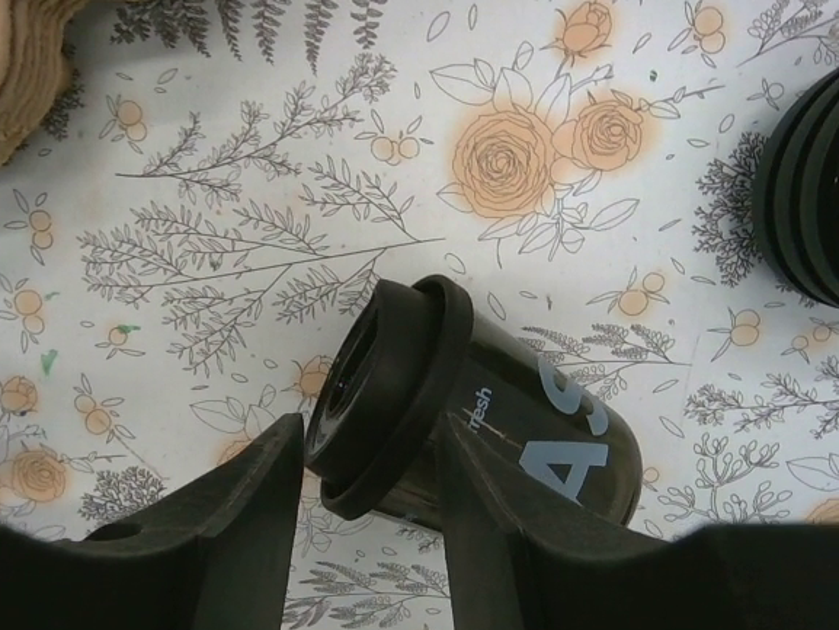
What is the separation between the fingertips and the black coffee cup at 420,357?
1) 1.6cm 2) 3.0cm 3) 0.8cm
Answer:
2
